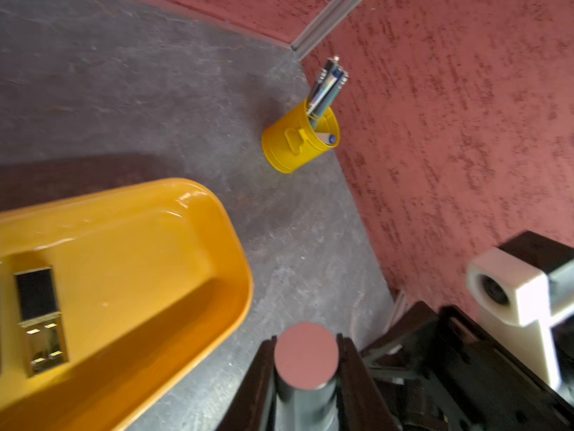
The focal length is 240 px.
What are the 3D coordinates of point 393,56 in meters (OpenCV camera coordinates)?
(0.257, -0.360, 0.562)

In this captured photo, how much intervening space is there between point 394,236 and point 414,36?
0.47 metres

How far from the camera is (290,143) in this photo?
1.357 ft

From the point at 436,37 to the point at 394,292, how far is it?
63.1 cm

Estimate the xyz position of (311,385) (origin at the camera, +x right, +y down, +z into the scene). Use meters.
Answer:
(0.008, 0.049, 0.074)

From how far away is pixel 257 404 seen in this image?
0.06 m

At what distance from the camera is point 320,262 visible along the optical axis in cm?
49.6

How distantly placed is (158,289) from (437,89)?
0.65 meters

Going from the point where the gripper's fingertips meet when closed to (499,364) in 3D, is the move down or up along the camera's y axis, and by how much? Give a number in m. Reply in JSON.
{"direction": "down", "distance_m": 0.043}

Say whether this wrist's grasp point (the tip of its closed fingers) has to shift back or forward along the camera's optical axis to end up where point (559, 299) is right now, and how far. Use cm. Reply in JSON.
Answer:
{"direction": "forward", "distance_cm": 2.5}

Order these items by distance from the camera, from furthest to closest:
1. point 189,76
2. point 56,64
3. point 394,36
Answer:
point 394,36
point 189,76
point 56,64

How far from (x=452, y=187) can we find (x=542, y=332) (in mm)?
522

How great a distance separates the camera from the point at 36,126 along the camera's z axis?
0.26 m

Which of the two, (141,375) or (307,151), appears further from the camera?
(307,151)

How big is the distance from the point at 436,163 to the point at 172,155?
573 mm

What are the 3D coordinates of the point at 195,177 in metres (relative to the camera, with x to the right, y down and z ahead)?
(-0.128, -0.050, 0.355)

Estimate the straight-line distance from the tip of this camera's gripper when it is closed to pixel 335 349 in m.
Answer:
0.02

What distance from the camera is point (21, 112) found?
0.25 metres

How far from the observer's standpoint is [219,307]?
12.08 inches

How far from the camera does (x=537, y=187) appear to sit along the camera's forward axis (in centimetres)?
46.6

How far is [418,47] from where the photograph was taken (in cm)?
52.6

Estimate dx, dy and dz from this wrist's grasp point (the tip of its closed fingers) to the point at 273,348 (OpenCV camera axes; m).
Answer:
(-0.012, -0.006, -0.010)

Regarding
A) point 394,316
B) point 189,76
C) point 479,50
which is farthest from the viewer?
point 394,316

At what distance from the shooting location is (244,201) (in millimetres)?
403

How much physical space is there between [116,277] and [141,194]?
0.283 feet

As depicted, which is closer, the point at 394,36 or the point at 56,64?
the point at 56,64
